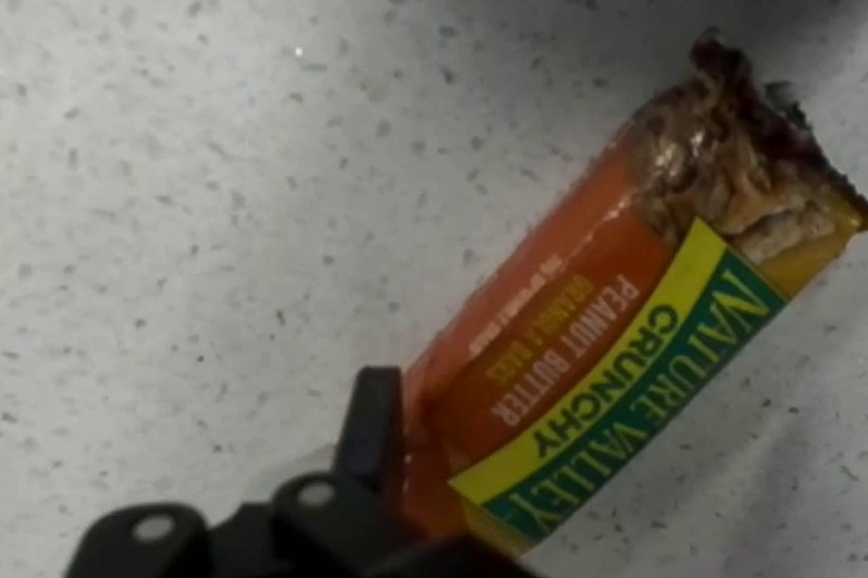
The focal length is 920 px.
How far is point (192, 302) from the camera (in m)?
0.178
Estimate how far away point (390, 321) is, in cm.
18.5
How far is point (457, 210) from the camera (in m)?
0.179
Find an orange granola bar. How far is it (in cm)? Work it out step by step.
Position in the image: (532, 344)
Edges: (530, 230), (687, 402)
Apparent span = sqrt((687 - 530)**2 + (402 - 230)**2) = 233 px
Physical span ~ 4.3 cm
Depth = focal length * physical span / apparent span = 920 * 4.3 / 233 = 17.0 cm
